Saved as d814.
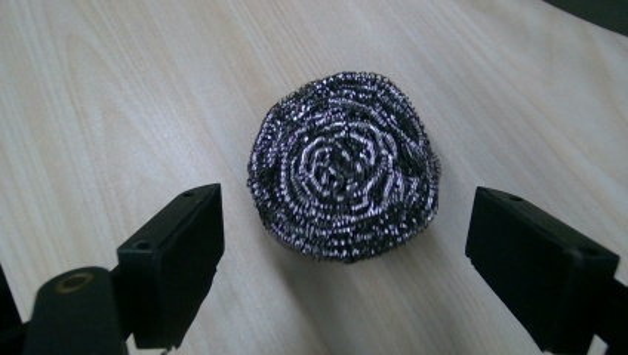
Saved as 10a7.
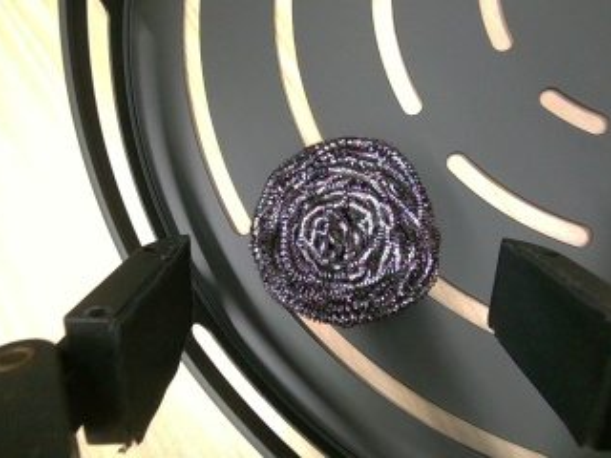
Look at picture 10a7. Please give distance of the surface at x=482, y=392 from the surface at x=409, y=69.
123 millimeters
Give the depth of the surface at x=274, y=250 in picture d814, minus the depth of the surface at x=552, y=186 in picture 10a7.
-20 millimeters
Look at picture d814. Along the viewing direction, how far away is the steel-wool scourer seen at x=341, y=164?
91 millimeters
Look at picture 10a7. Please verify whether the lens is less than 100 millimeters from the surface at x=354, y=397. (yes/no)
no
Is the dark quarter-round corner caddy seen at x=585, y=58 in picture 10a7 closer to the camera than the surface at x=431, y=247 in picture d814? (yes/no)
no
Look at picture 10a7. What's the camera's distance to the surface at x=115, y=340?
63 millimeters
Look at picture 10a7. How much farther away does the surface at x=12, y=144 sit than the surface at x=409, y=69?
27 millimeters
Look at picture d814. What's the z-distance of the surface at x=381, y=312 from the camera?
123 millimeters
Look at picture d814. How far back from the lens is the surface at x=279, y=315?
126 millimeters
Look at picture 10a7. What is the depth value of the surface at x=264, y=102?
169 millimeters
